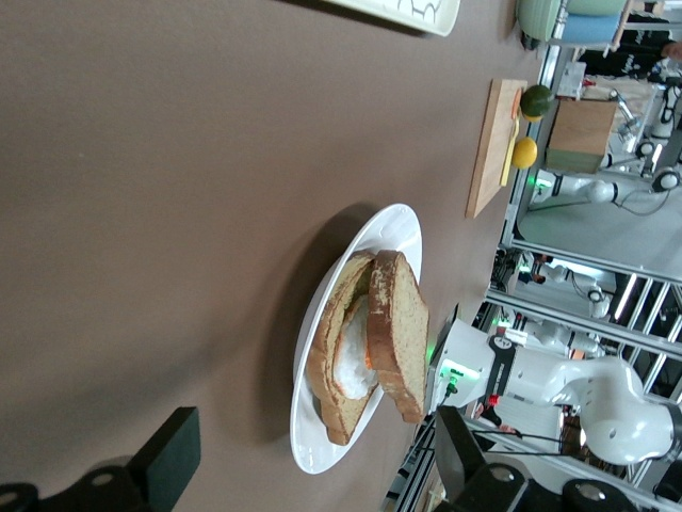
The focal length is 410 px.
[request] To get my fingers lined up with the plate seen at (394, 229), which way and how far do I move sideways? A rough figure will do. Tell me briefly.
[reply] Around 2 in right.
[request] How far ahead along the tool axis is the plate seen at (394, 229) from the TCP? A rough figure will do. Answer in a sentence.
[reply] The plate seen at (394, 229) is 8 in ahead.
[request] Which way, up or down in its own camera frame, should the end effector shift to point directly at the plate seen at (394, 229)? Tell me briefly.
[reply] Looks like up.
